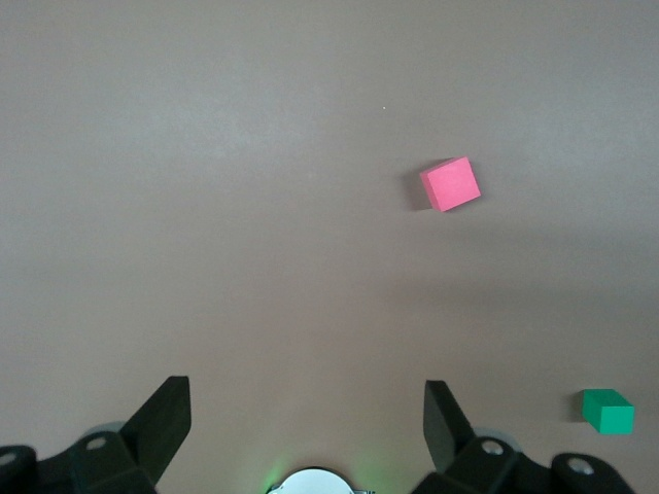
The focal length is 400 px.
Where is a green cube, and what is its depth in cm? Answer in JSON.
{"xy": [608, 411], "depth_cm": 62.5}
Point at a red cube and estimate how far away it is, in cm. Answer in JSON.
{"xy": [450, 184], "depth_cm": 55.9}
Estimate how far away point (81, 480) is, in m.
0.090
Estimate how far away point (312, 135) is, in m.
0.611
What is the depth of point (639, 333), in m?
0.648
